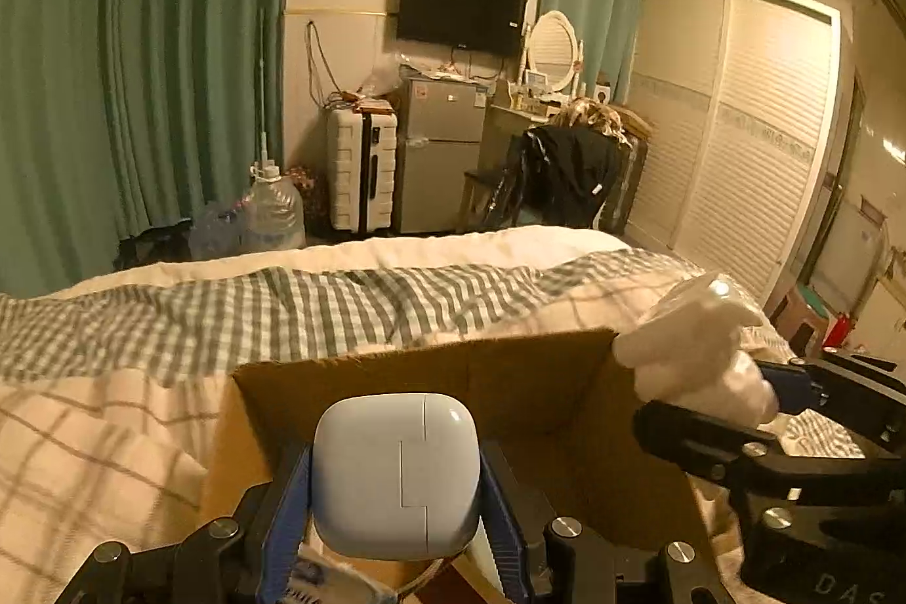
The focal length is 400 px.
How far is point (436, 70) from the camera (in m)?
1.72
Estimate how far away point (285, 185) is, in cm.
147.7
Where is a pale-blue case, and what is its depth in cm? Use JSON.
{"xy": [397, 475], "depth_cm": 10.3}
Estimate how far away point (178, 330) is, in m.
0.33
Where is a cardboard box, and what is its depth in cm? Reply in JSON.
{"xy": [441, 373], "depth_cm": 21.2}
